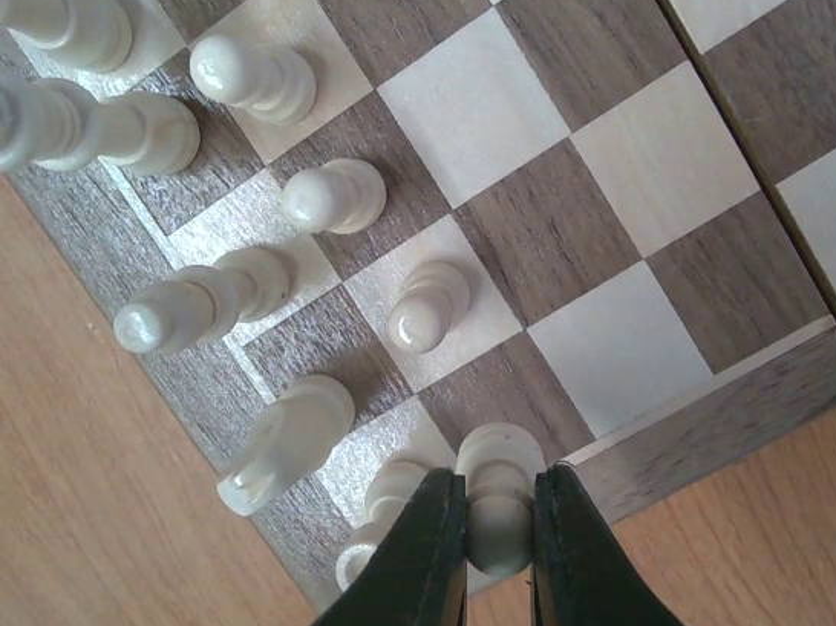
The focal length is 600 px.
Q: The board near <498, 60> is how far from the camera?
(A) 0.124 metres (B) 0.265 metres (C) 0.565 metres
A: A
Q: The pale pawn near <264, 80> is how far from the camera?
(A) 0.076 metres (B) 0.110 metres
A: B
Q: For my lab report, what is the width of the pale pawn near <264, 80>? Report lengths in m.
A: 0.011 metres
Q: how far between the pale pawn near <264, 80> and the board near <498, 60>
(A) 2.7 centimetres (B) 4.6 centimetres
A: B
